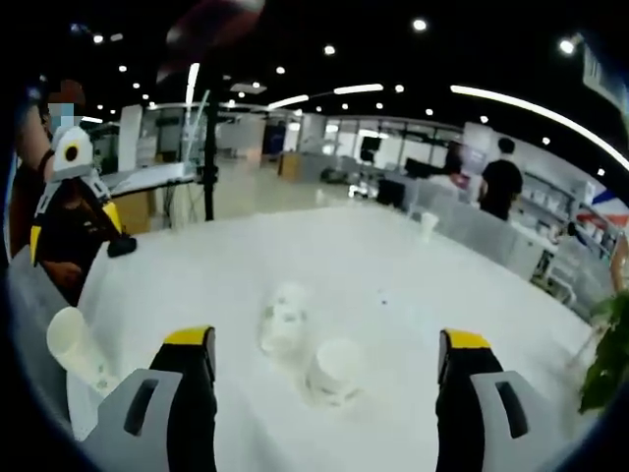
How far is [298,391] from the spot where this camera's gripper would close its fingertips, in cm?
14.7

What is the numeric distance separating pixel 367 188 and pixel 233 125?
13.248 feet

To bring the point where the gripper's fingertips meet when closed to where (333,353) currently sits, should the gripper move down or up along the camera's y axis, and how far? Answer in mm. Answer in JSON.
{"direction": "down", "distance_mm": 51}

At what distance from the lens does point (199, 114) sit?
1.320ft

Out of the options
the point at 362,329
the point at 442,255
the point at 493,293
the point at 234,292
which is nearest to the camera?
the point at 362,329

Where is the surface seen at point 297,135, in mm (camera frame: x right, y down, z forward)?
(-738, -2777, 5036)

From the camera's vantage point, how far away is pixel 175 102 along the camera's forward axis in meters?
3.43

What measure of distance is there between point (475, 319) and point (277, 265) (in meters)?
0.45

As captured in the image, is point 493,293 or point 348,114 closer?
point 493,293

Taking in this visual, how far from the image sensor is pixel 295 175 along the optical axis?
16.137 feet

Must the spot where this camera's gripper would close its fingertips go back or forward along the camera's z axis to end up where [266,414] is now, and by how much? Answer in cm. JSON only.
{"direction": "forward", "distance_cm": 3.2}

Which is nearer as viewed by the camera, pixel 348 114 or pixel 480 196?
pixel 480 196

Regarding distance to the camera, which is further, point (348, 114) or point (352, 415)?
point (348, 114)

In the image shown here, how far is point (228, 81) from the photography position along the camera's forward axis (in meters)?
3.56

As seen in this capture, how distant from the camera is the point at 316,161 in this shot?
4918 mm

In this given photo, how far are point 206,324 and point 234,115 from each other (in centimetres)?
611.5

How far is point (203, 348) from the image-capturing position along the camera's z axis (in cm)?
7.4

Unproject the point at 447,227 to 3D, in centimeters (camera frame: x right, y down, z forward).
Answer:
(55.9, -5.4, 83.4)

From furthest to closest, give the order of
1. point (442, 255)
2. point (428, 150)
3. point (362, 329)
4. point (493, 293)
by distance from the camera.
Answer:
1. point (428, 150)
2. point (442, 255)
3. point (493, 293)
4. point (362, 329)

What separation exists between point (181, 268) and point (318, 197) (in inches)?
157.34

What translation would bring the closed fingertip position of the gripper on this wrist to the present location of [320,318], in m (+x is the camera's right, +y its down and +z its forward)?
(-0.018, 0.070, 0.189)

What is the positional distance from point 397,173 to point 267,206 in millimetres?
2870

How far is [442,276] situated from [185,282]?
599 mm

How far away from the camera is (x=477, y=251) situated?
0.73 m

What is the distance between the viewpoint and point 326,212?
0.83 m

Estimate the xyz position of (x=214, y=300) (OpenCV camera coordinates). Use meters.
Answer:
(-0.185, 0.102, 0.304)

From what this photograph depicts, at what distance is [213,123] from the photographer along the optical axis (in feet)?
1.83
